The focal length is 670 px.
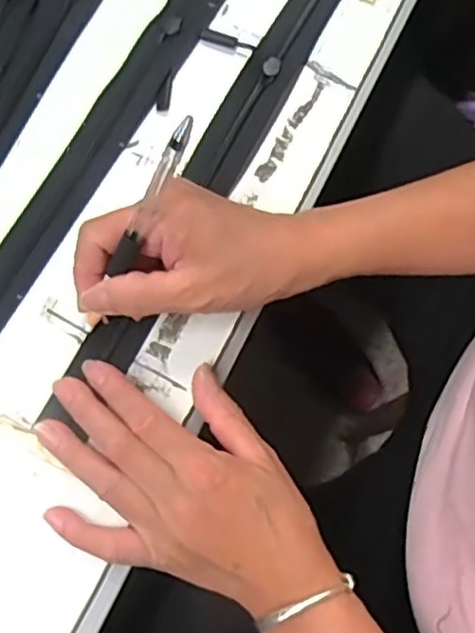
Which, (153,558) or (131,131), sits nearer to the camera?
(153,558)

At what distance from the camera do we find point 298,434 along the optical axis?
112.3 centimetres

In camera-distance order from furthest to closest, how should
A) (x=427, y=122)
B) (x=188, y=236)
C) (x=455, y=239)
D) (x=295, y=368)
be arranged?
(x=295, y=368) → (x=427, y=122) → (x=455, y=239) → (x=188, y=236)

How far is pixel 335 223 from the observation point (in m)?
0.368

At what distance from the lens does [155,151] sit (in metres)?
0.421

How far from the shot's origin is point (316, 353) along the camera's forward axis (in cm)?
113.8

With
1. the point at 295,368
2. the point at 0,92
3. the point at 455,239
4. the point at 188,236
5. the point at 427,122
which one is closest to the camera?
the point at 188,236

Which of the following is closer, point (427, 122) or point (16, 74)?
point (16, 74)

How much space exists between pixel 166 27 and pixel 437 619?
396 mm

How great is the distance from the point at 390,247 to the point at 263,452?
13.1 centimetres

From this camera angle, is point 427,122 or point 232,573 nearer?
point 232,573

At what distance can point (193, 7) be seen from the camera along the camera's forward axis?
441 millimetres

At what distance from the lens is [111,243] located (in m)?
0.335

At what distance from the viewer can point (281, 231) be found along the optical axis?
35.4cm

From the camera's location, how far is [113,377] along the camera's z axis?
36.7 cm

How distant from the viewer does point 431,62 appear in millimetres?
981

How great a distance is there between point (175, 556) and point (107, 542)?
0.037 m

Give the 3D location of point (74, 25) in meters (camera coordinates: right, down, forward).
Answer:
(-0.106, -0.188, 0.437)

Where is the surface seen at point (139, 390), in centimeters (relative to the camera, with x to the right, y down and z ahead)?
(-5.5, 4.2, 37.6)

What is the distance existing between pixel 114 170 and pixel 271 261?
13.1 centimetres

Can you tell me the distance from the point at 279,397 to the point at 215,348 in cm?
74.5

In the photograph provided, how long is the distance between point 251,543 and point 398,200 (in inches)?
7.94

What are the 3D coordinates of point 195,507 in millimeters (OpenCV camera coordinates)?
(-22, 99, 341)
